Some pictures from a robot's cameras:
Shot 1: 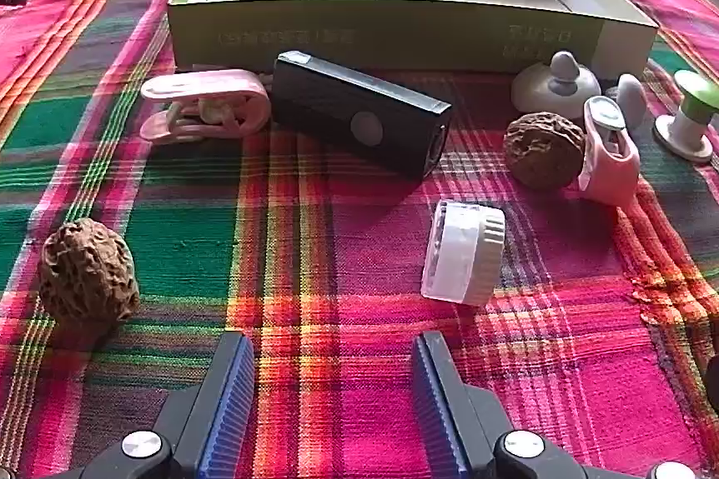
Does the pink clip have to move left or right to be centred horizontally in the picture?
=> Right.
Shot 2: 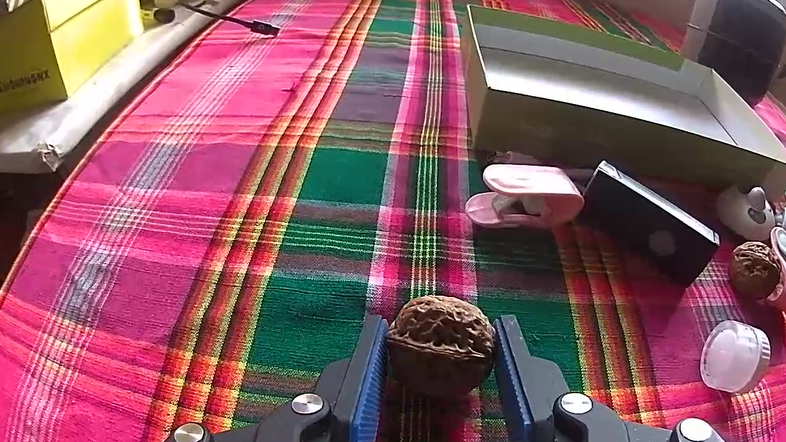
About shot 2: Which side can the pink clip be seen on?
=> Right.
